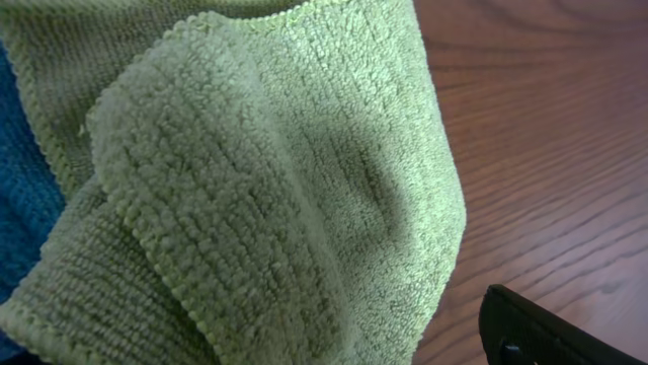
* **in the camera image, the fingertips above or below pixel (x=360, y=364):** Above
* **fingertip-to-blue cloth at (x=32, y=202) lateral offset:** Left 78 millimetres
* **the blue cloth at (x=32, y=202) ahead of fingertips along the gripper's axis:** 6 millimetres
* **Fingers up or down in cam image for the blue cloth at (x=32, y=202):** Up
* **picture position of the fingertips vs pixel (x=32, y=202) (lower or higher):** Lower
